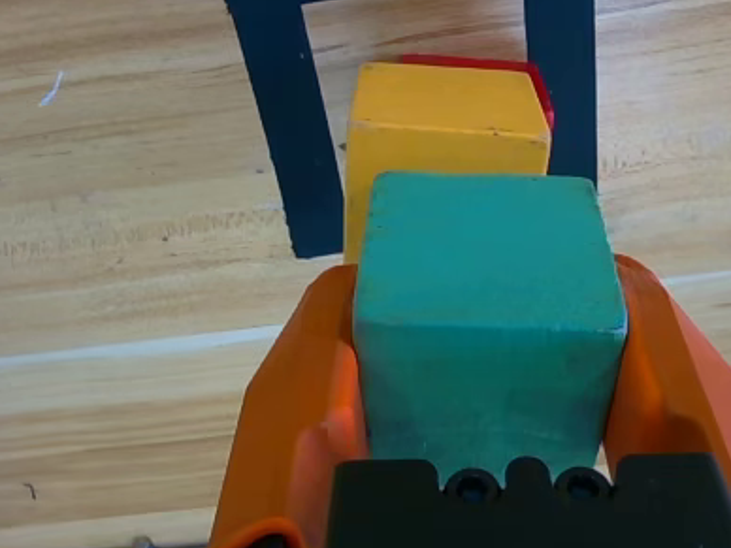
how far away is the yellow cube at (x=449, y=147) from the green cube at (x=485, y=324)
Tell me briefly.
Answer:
Straight line: 0.048 m.
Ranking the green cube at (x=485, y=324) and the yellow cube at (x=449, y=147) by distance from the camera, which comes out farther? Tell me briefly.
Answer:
The yellow cube sits farther back.
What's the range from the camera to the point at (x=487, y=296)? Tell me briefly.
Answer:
Close to 0.112 m.
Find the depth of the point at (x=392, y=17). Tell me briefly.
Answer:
Looks like 0.208 m.
